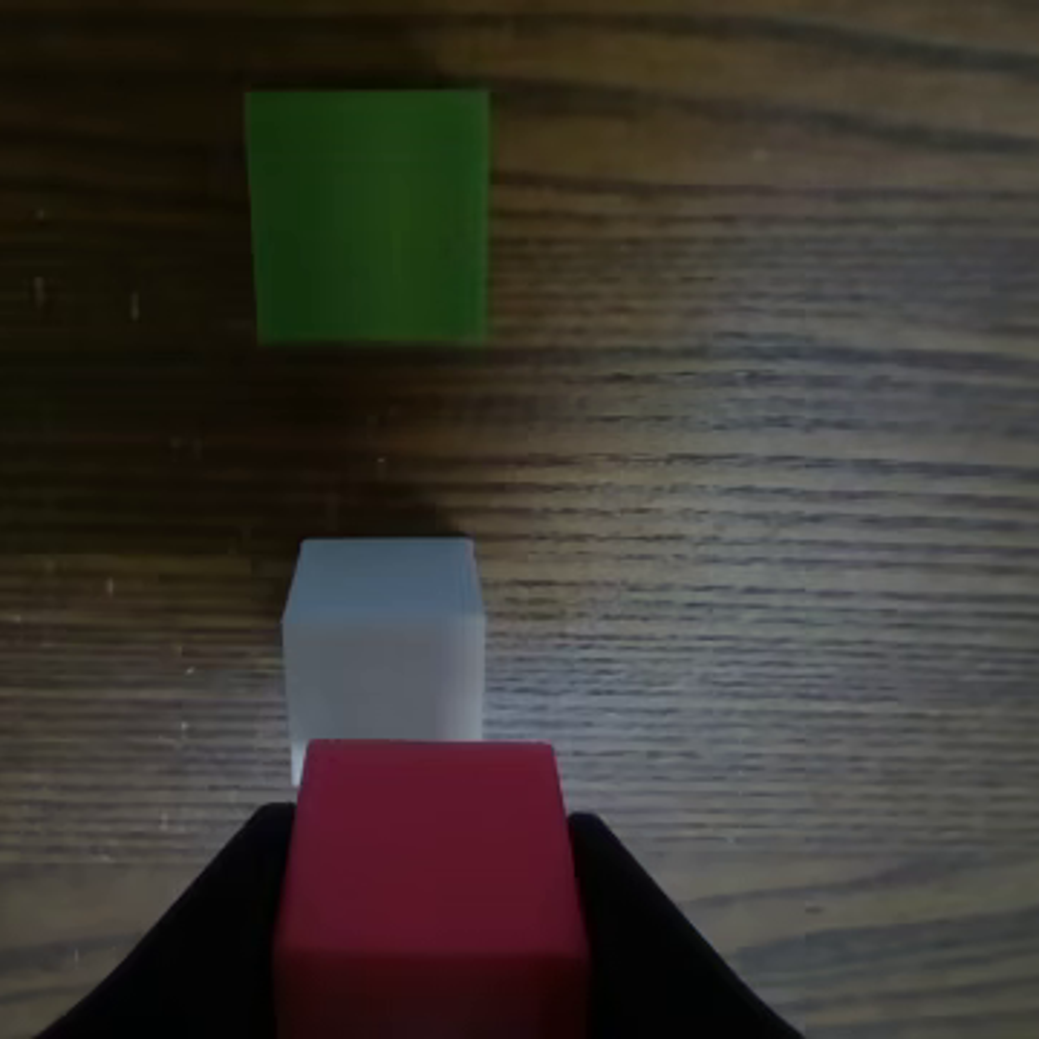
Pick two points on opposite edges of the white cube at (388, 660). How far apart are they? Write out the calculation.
True size: about 2.6 cm
Edge pixels: (284, 660), (483, 660)
Size in the image = 483 - 284 = 199 px
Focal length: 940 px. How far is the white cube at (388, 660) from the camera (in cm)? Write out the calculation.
Depth = focal length * true size / size in the image = 940 * 2.6 / 199 = 12.3 cm
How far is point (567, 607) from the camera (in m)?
0.149
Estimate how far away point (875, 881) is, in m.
0.168
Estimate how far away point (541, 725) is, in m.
0.156
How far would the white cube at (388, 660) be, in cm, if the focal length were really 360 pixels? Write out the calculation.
Depth = focal length * true size / size in the image = 360 * 2.6 / 199 = 4.7 cm
